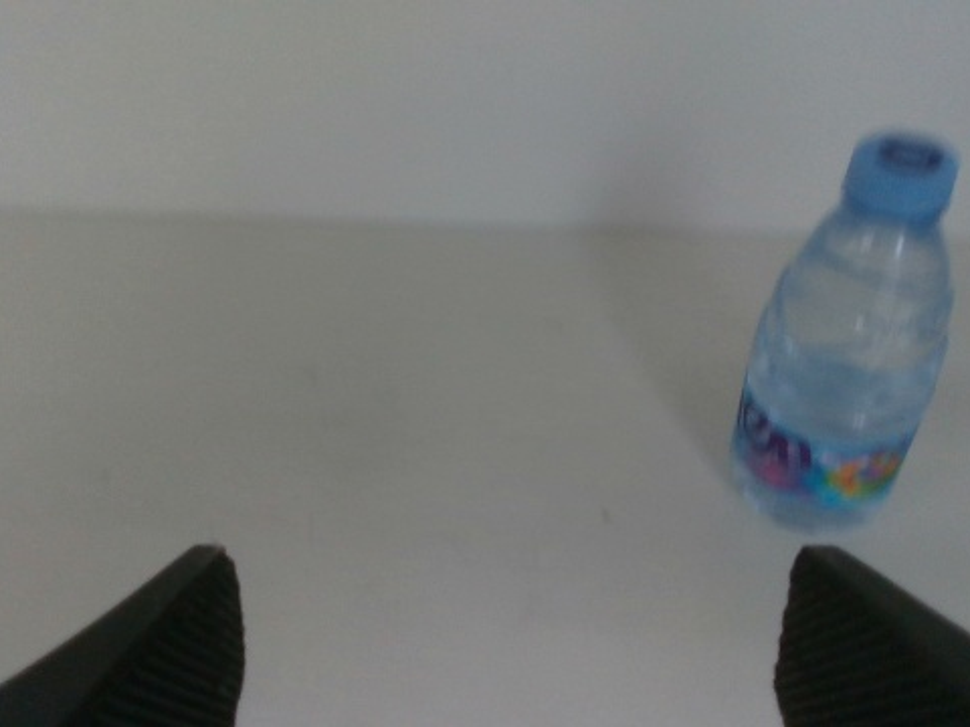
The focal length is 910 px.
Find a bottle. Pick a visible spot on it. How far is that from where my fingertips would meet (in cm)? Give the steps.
Where the fingertips would meet: at (514, 608), depth ≈ 11.9 cm
Bottle: at (849, 346), depth ≈ 30.3 cm
Ahead = object depth - fingertip depth = 30.3 - 11.9 = 18.4 cm
Right of the fingertips ≈ 12.1 cm
Down from the fingertips ≈ -3.8 cm
Total distance = sqrt(ahead^2 + right^2 + down^2) = sqrt(18.4^2 + 12.1^2 + (-3.8)^2) = 22.3 cm
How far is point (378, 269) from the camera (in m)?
0.526
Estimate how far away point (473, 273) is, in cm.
51.8
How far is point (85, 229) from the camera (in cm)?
57.3
